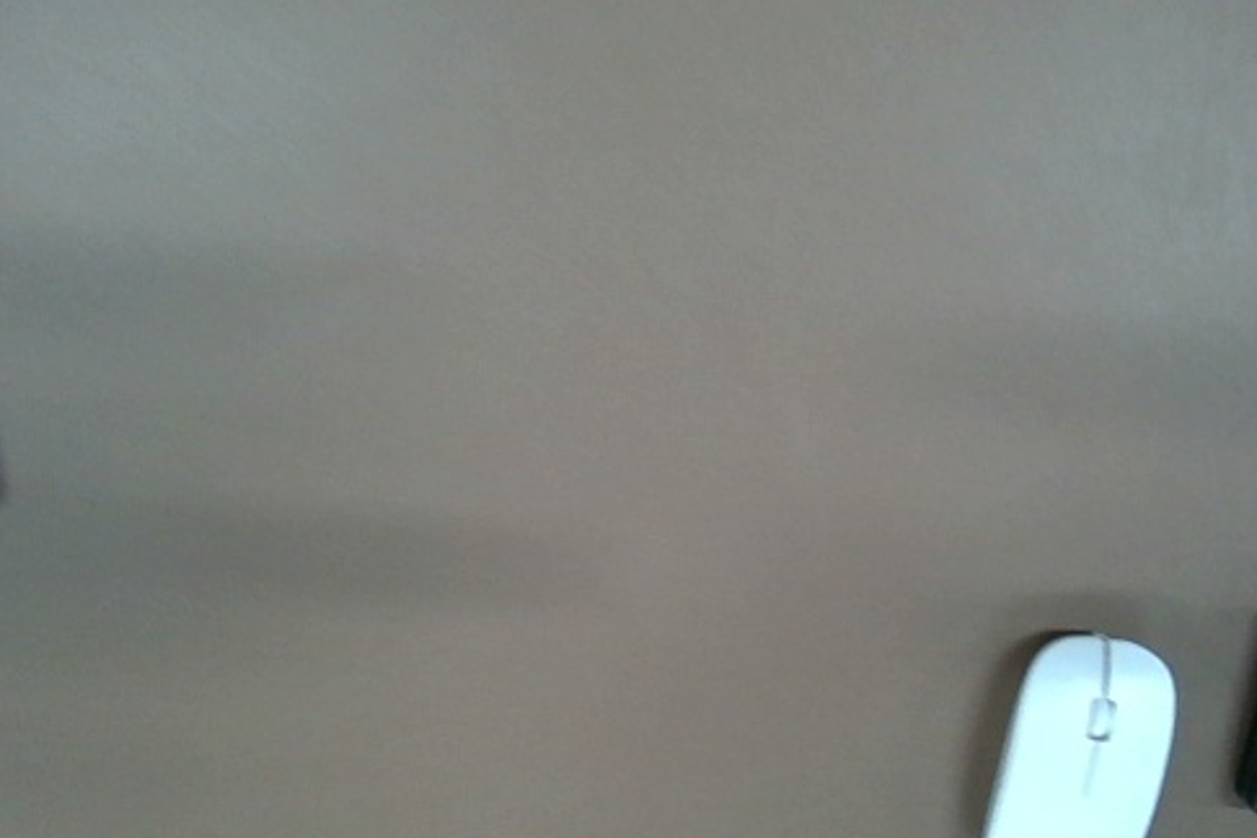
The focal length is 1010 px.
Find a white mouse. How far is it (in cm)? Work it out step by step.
Location: (1082, 766)
Edges: (1004, 751), (1159, 790)
Apparent size = sqrt((1159 - 1004)^2 + (790 - 751)^2) = 160 px
Actual size ≈ 5.9 cm
Distance from the camera = focal length * actual size / apparent size = 1010 * 5.9 / 160 = 37.2 cm
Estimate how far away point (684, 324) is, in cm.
34.3
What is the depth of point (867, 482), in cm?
35.7
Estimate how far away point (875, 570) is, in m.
0.37
